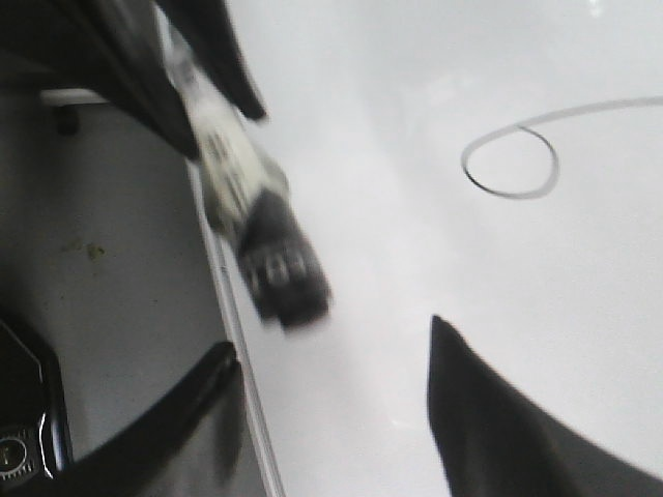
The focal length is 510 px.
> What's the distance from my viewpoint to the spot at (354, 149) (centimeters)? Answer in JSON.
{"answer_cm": 37.2}
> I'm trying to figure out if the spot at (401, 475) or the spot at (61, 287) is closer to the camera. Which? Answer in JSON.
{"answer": "spot at (401, 475)"}
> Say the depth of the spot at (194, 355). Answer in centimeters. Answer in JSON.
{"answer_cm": 108.5}
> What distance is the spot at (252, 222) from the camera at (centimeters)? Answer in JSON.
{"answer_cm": 13.4}
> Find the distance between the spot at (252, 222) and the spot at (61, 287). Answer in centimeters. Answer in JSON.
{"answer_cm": 104.9}
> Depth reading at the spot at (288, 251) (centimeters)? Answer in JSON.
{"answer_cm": 12.7}
